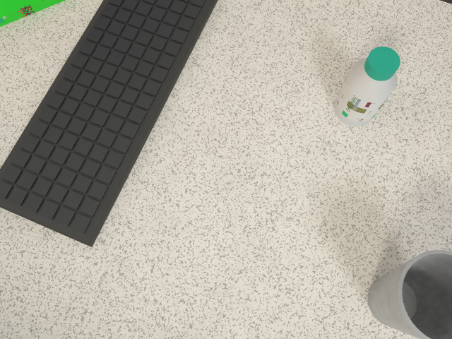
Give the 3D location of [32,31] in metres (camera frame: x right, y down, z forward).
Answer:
(-0.244, -0.174, 0.536)

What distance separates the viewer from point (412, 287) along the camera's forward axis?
1.406 ft

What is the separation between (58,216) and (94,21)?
0.244m

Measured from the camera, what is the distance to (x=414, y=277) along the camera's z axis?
1.351 ft

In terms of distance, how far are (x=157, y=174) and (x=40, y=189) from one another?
124 mm

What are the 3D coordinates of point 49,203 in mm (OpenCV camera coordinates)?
(-186, 35, 449)

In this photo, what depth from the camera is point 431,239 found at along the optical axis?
1.481 feet

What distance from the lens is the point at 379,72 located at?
39.9cm

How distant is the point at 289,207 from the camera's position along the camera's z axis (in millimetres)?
463

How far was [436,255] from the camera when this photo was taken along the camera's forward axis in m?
0.342

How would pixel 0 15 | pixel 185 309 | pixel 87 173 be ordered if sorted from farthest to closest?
pixel 0 15 > pixel 87 173 > pixel 185 309

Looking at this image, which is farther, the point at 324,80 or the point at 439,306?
the point at 324,80

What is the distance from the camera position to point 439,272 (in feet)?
1.224

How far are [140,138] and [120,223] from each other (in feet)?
0.316

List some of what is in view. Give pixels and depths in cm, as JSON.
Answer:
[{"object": "bottle", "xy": [367, 87], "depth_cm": 42.0}, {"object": "cup", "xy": [418, 296], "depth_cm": 42.5}]

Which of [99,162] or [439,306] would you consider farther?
[99,162]

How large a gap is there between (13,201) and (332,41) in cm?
41.2

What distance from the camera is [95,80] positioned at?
0.494 metres
